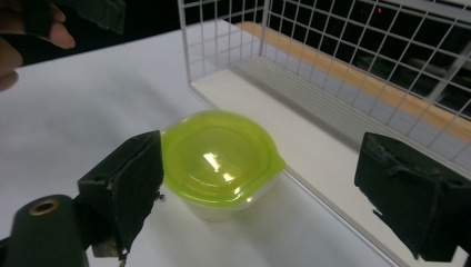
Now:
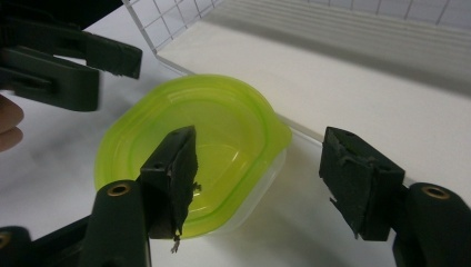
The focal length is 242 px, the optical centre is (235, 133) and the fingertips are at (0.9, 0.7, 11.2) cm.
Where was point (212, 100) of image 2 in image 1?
[237, 132]
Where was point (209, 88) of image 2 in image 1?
[236, 123]
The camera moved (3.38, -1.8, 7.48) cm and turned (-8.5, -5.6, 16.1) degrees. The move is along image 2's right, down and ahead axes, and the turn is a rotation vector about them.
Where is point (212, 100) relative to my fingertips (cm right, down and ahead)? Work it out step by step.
Same point in image 1: (237, 132)
Lens distortion: small
Without the rotation = (237, 132) rotated by (8.5, 5.6, -16.1) degrees = (255, 92)
Shift in x = 255 - 212 = 43 px
Pixels from centre = 255 - 235 = 20 px
Depth = (focal length * move right - pixels from centre * move ahead) / shift = (242 * 3.38 - 20 * 7.48) / 43 = (817.96 - 149.6) / 43 = 668.36 / 43 = 15.5 cm
Right of the camera = (x - centre x) * depth / focal length = (212 - 235) * 15.5 / 242 = -1.5 cm
Down from the camera = (y - centre y) * depth / focal length = (100 - 133) * 15.5 / 242 = -2.1 cm
Offset = (right, down, depth) - fingertips = (-1.5, -2.1, 15.5) - (0.9, 0.7, 11.2) = (-2.4, -2.8, 4.3) cm
Would the fingertips close on that exact spot? no
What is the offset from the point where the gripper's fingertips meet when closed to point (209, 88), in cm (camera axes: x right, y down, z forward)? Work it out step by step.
Same point in image 1: (236, 123)
Lens distortion: small
Without the rotation = (236, 123) rotated by (8.5, 5.6, -16.1) degrees = (252, 84)
Shift in x = 252 - 209 = 43 px
Pixels from centre = 252 - 235 = 17 px
Depth = (focal length * move right - pixels from centre * move ahead) / shift = (242 * 3.38 - 17 * 7.48) / 43 = (817.96 - 127.16) / 43 = 690.8 / 43 = 16.1 cm
Right of the camera = (x - centre x) * depth / focal length = (209 - 235) * 16.1 / 242 = -1.7 cm
Down from the camera = (y - centre y) * depth / focal length = (88 - 133) * 16.1 / 242 = -3.0 cm
Offset = (right, down, depth) - fingertips = (-1.7, -3.0, 16.1) - (0.9, 0.7, 11.2) = (-2.6, -3.7, 4.9) cm
Would the fingertips close on that exact spot? no
